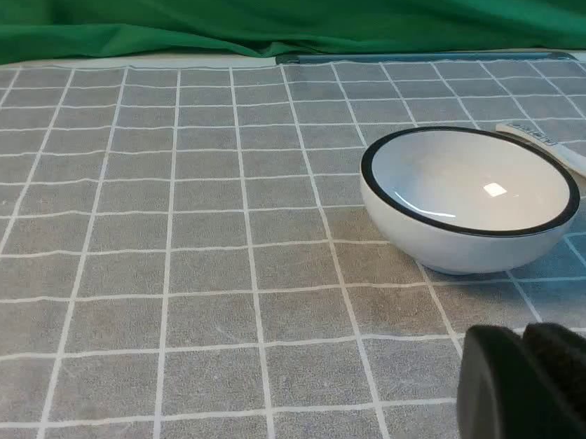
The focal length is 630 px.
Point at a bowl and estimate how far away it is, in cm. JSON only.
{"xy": [470, 197], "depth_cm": 38.2}
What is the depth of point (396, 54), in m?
0.62
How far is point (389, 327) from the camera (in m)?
0.32
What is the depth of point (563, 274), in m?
0.36
